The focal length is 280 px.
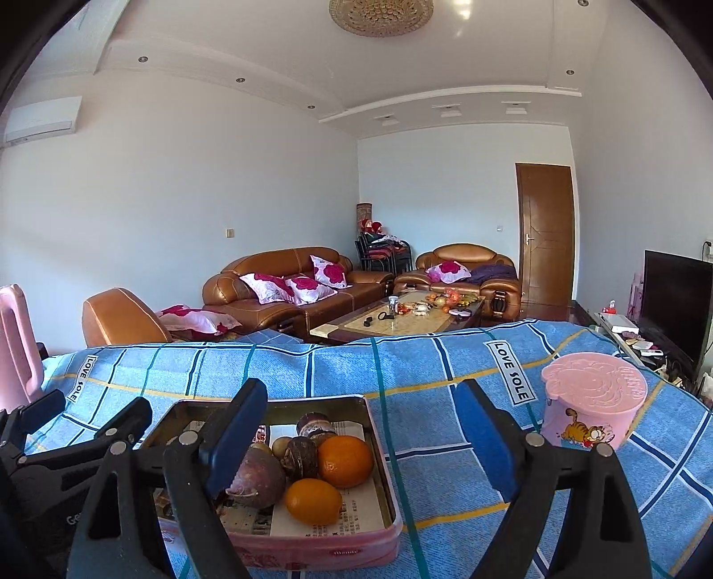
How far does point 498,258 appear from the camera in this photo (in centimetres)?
333.8

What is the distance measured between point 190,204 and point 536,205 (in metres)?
4.406

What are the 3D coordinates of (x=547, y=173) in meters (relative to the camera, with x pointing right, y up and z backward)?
(2.809, 1.988, -3.004)

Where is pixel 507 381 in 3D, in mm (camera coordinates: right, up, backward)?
(169, -85, -272)

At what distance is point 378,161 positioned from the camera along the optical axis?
422.2cm

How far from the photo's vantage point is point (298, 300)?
2.385 m

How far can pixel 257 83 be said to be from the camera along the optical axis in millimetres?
2149

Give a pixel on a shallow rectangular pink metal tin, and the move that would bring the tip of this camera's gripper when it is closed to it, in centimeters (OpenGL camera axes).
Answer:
(379, 454), offset (1.3, -6.7, -4.3)

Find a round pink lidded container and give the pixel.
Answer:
[593,410]

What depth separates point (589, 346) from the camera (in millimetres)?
259

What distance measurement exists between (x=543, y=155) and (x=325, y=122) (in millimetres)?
3369

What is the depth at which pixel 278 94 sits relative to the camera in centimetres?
250.2

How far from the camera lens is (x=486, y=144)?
3.335 metres

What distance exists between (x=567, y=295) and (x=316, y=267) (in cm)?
367.9

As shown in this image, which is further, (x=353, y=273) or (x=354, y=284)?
(x=353, y=273)

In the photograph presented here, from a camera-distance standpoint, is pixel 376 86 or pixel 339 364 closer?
pixel 339 364

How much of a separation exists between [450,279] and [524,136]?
2665mm

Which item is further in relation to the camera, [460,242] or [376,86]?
[460,242]

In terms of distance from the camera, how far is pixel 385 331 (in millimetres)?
1494
